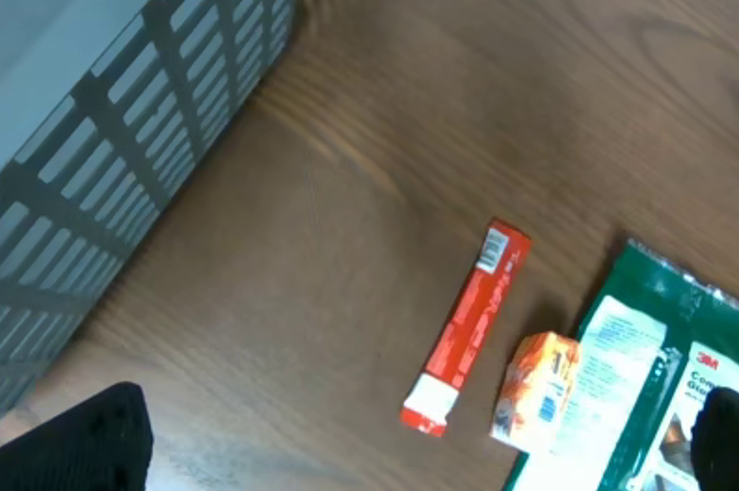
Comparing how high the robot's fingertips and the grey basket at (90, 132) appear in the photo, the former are lower.
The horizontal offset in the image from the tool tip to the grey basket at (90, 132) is 12.5 cm to the left.
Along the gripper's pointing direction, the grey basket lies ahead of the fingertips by 14.3 cm.
